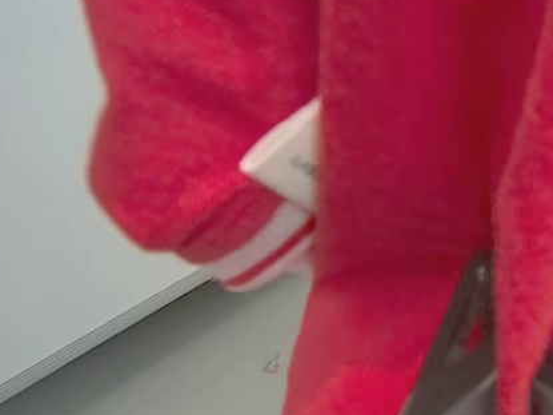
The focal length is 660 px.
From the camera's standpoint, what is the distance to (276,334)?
69.1 cm

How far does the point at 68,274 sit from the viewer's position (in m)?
0.594

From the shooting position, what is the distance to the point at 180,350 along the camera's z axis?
2.313 ft

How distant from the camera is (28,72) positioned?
0.501 metres

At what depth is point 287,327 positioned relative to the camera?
0.696 m

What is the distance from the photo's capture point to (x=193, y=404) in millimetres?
653

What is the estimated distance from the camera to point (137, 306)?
2.124ft

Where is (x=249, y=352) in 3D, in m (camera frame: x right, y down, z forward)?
(-0.023, 0.145, 0.684)

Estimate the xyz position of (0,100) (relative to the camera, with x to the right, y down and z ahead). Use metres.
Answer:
(-0.174, -0.070, 0.503)

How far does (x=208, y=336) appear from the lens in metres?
0.710

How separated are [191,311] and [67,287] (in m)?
0.166

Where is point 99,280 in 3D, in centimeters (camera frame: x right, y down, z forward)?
(-14.0, 6.2, 61.4)

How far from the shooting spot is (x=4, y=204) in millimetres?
540
